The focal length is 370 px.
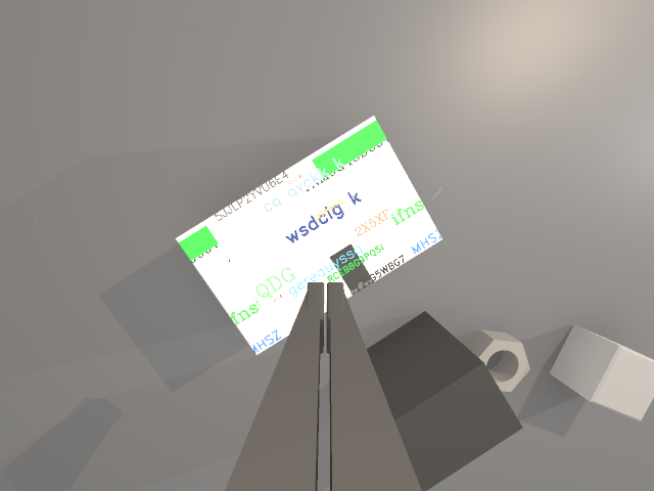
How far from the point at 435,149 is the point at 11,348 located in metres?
0.33

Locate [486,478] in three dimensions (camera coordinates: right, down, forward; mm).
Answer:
(133, 193, 307)

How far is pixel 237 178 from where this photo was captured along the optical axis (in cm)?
25.5

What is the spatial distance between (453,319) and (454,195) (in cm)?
9.5

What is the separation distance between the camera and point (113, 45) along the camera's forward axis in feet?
0.78

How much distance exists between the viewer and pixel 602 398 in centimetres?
25.5

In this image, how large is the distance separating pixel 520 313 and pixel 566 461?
141mm

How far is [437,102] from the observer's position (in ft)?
0.86

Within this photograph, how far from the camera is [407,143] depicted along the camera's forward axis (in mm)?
263

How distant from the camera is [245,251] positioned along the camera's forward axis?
0.20 m

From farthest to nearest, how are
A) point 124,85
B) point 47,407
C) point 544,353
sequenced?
point 544,353
point 47,407
point 124,85

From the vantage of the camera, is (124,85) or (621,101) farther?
(621,101)

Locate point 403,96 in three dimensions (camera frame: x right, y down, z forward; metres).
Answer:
(0.053, -0.104, 0.258)

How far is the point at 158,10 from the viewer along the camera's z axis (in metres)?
0.24

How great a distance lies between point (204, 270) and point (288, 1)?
0.605ft

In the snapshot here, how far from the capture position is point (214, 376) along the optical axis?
273mm

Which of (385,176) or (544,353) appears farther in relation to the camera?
(544,353)
